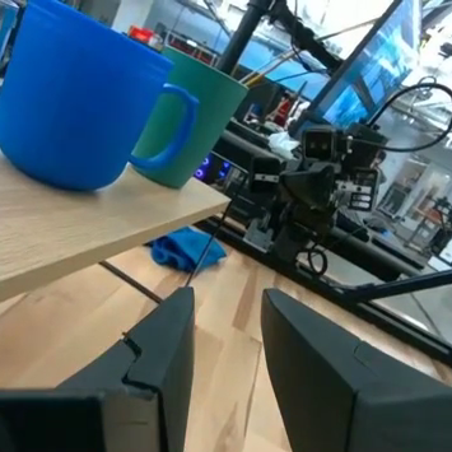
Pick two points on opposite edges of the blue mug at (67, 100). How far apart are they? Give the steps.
Physical size ~ 12.5 cm
Opposite edges: (7, 70), (176, 154)
Apparent size = sqrt((176 - 7)**2 + (154 - 70)**2) = 189 px
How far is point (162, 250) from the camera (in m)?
0.58
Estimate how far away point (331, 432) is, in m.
0.07
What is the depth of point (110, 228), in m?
0.24
